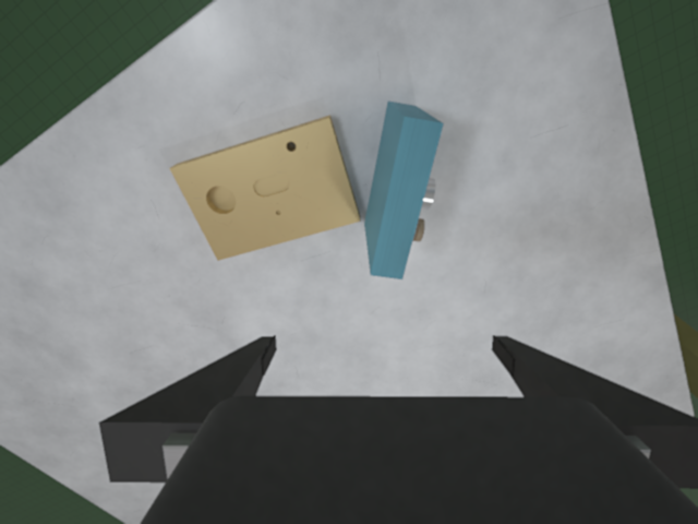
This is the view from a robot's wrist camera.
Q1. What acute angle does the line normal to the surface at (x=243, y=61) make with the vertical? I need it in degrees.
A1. 0 deg

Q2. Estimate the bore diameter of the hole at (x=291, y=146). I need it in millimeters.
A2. 10 mm

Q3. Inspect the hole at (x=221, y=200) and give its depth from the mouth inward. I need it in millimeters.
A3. 13 mm

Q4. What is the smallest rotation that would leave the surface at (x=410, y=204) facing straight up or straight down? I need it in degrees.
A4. 0 deg

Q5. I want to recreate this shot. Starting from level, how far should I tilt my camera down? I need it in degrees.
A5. 62 deg

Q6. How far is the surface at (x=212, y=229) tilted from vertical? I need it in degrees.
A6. 90 deg

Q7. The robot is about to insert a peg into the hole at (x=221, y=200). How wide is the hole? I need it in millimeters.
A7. 32 mm

